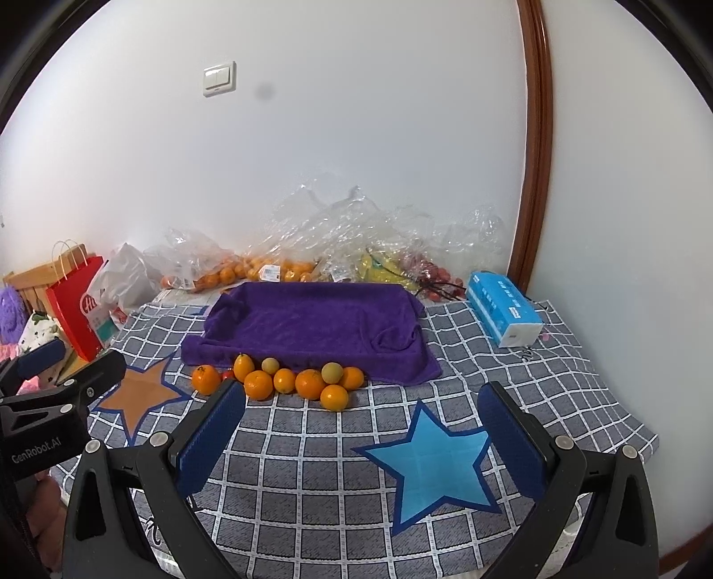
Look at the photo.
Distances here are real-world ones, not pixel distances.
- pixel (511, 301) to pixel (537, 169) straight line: 15.8 in.
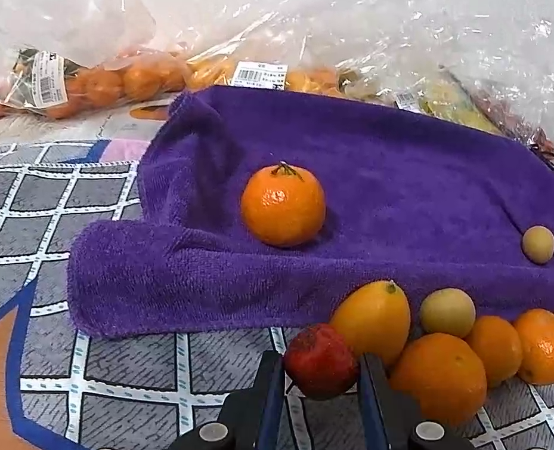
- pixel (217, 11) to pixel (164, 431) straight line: 15.7 in.
